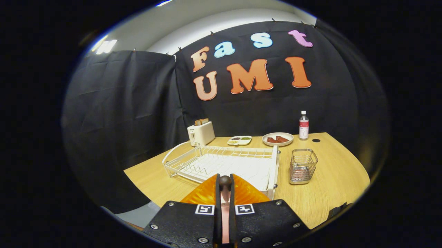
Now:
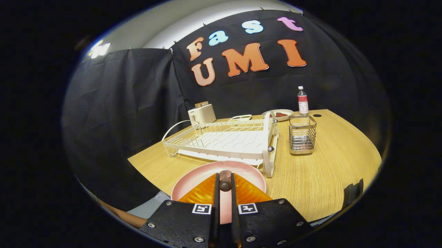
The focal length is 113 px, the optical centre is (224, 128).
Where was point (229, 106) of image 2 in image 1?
[229, 125]
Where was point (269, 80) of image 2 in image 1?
[272, 100]
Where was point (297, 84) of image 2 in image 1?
[300, 106]
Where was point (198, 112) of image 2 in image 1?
[198, 130]
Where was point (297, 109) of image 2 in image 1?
[296, 133]
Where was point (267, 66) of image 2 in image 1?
[271, 86]
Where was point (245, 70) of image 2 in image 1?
[249, 88]
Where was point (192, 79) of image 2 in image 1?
[193, 91]
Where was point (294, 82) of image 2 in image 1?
[296, 104]
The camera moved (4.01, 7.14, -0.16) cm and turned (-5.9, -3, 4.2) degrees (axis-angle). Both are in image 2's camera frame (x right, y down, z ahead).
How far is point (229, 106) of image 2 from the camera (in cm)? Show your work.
Match in image 1: (229, 125)
Lens distortion: small
Without the rotation = (229, 125) rotated by (5.9, 3, -4.2) degrees = (234, 113)
Shift in y = 113 - 106 = 7 px, too small to triangulate
Estimated depth: about 99.6 cm
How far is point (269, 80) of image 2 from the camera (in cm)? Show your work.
Match in image 1: (272, 100)
Lens distortion: too large to triangulate
Estimated depth: about 73.7 cm
